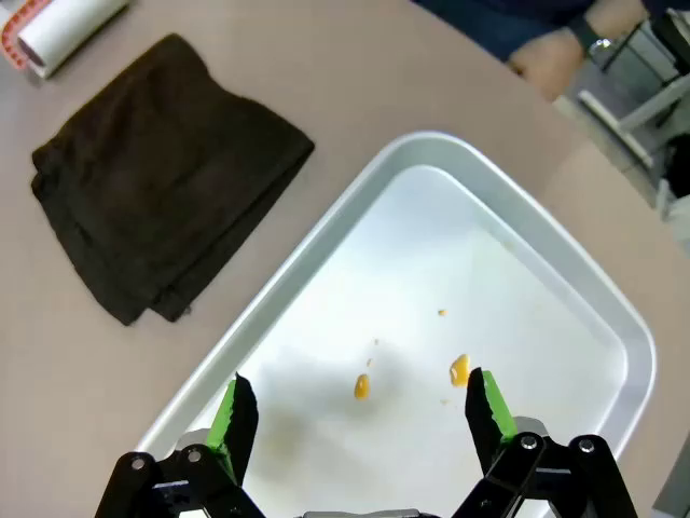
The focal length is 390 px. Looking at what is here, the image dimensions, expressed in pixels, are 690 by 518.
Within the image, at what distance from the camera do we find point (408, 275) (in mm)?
261

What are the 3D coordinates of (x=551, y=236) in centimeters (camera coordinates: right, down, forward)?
(15.5, -2.3, 26.9)

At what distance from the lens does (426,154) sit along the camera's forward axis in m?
0.27

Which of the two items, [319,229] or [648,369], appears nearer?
[319,229]

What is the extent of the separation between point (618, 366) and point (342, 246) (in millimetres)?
255

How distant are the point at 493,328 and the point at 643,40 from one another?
64.82 inches

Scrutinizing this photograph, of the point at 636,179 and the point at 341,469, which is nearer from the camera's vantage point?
the point at 341,469

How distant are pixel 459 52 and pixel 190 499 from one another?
363mm

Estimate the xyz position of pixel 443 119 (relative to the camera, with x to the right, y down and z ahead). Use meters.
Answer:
(0.077, -0.116, 0.288)

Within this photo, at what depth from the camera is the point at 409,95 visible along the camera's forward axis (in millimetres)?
288

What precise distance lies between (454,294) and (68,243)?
0.903 ft

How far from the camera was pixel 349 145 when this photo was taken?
273 millimetres

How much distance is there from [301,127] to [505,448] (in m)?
0.24

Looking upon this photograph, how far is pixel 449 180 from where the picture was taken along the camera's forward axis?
27.6cm

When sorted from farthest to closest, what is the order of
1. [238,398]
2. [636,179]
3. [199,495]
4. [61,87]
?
[636,179] → [61,87] → [238,398] → [199,495]

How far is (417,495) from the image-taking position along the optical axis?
0.24 m

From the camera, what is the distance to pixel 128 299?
23.0 cm

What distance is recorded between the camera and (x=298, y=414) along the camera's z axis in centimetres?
23.6

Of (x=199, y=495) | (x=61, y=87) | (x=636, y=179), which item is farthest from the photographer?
(x=636, y=179)

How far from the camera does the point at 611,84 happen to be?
1.08 meters

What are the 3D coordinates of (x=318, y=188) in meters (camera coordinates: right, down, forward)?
(-0.018, -0.054, 0.264)

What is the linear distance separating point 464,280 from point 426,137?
0.332ft

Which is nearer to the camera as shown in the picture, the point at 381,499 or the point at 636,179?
the point at 381,499
